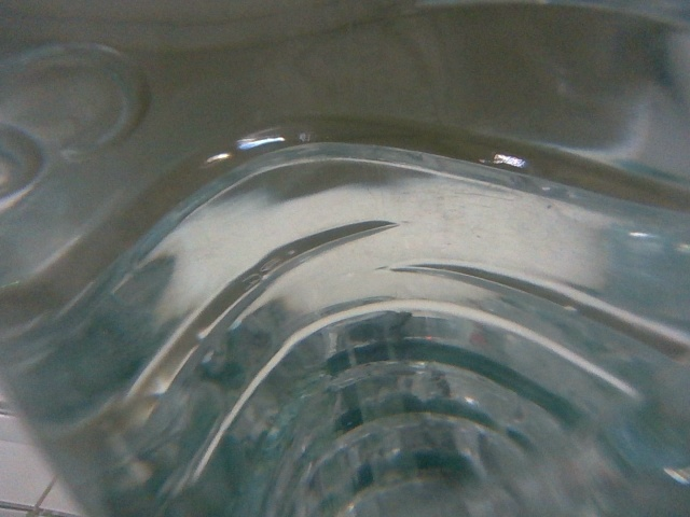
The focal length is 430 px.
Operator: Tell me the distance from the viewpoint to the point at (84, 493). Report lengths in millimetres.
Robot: 167 millimetres
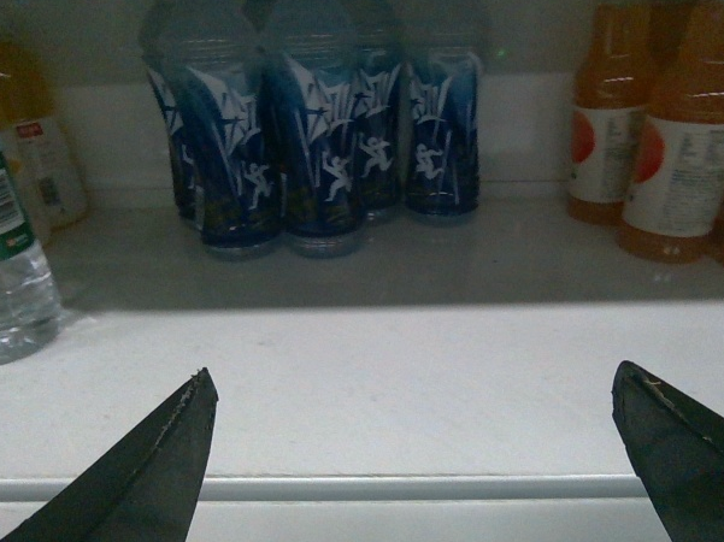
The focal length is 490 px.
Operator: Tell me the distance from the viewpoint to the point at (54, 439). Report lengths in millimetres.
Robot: 232 millimetres
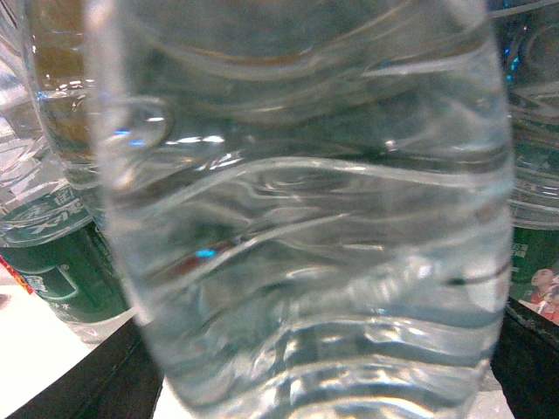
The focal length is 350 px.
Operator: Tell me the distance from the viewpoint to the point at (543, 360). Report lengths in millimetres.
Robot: 71 millimetres
